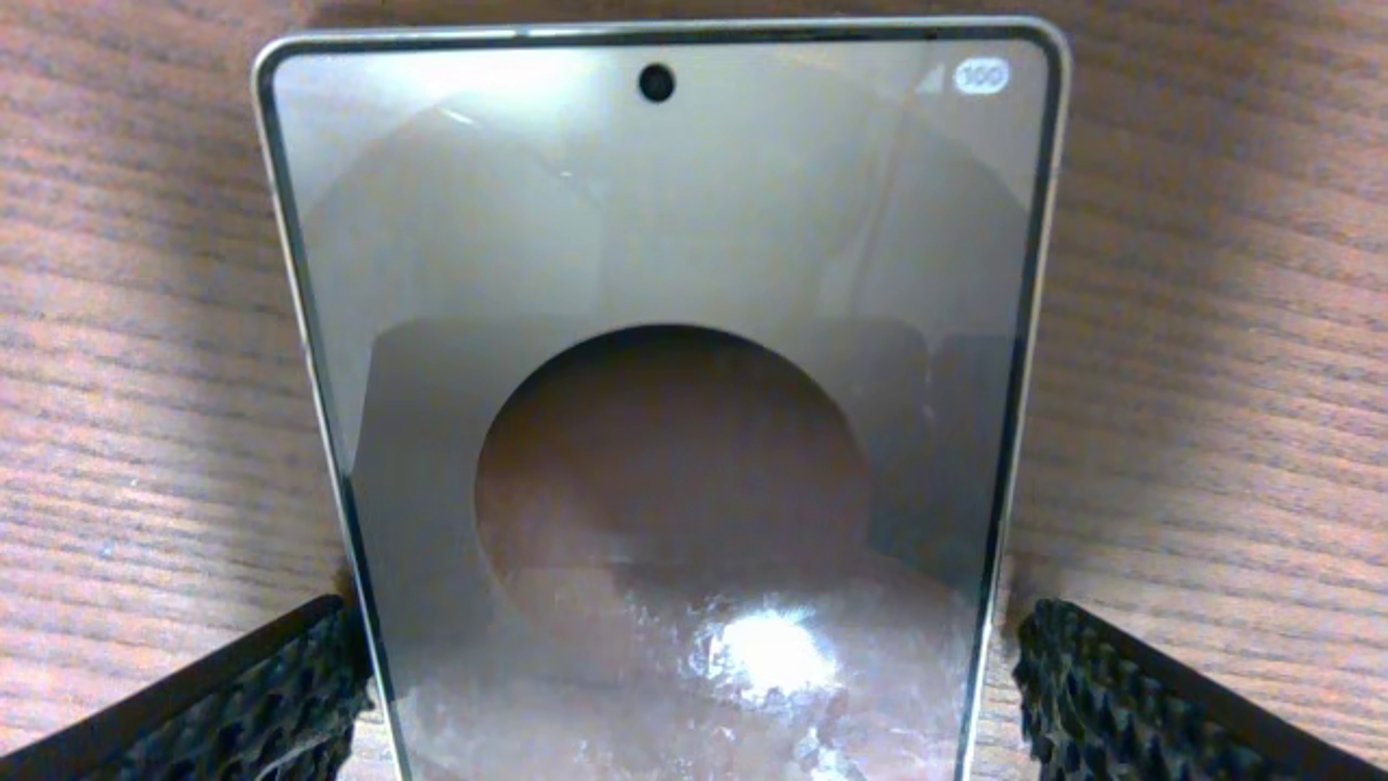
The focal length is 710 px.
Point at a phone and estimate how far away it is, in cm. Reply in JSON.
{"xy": [662, 237], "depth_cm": 7.8}
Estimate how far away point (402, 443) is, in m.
0.085
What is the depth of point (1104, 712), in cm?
8.2
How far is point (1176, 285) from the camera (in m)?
0.084
